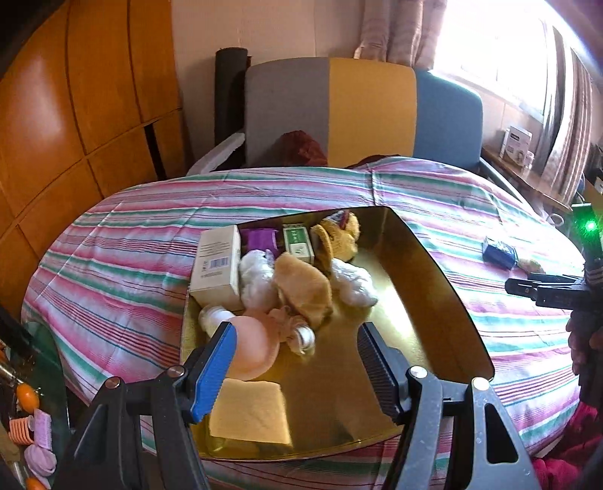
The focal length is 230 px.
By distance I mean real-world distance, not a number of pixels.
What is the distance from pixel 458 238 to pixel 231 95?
1129 millimetres

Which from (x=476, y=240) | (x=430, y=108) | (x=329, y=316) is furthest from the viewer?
(x=430, y=108)

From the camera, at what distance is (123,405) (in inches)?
2.07

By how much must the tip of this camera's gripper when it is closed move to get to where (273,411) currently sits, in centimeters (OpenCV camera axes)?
(-1.9, 8.6, 3.0)

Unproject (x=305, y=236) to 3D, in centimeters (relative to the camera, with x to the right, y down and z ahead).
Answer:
(1.2, -3.5, 30.7)

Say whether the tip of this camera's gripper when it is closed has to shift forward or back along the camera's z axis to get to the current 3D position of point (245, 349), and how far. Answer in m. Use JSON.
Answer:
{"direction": "forward", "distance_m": 0.072}

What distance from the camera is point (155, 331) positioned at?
0.253 m

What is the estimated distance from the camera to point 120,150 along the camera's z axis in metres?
0.720

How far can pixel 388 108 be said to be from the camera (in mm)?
770

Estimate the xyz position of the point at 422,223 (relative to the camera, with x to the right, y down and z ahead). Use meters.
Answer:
(0.239, -0.075, 0.391)

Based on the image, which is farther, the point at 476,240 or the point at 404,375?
the point at 476,240

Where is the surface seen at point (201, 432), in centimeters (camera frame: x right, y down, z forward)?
(-8.8, 15.6, 16.0)

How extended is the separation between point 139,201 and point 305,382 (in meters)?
0.608

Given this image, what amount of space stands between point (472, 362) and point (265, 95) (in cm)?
113.4

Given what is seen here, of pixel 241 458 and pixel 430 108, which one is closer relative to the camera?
pixel 241 458

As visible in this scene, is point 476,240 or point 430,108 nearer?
point 476,240

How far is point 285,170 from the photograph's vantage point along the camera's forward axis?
0.535 metres

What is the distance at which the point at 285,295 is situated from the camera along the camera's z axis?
8.95 inches

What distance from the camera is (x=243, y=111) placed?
0.950 metres

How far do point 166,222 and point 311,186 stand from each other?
0.322 meters

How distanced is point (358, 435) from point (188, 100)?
1.631m

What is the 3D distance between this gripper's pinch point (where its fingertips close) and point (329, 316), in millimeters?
143

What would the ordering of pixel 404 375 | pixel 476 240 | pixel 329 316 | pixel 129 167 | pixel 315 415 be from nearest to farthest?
pixel 404 375, pixel 315 415, pixel 329 316, pixel 476 240, pixel 129 167

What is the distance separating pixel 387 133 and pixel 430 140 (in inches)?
8.09

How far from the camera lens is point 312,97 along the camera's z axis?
31.88 inches

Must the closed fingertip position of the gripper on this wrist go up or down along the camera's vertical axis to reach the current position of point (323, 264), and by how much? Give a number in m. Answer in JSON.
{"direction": "up", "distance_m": 0.033}

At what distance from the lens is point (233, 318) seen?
0.225 meters
